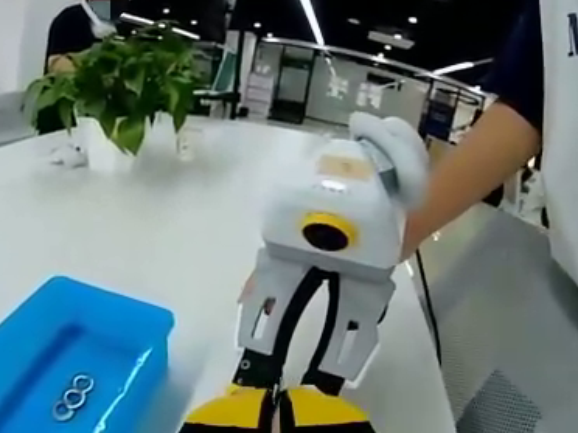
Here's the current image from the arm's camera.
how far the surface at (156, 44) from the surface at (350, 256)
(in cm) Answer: About 66.5 cm.
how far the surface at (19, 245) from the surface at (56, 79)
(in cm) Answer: About 36.8 cm.
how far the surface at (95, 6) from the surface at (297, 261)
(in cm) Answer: About 165.8 cm.
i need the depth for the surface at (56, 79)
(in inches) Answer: About 19.4 in.
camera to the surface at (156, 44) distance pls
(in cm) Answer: About 59.7 cm.
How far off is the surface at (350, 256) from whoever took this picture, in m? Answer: About 0.167 m.
